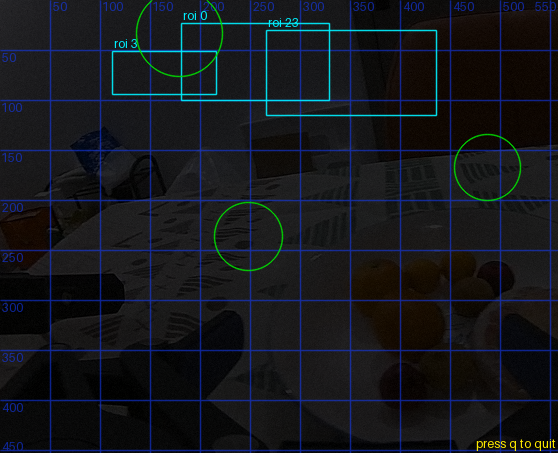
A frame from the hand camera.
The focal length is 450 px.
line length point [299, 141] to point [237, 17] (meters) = 0.56
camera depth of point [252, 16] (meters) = 1.62
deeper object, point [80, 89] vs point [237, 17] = point [80, 89]
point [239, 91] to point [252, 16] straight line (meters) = 0.31
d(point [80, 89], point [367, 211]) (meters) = 1.98
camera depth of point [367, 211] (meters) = 0.42
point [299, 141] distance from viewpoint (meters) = 1.76
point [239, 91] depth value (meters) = 1.78
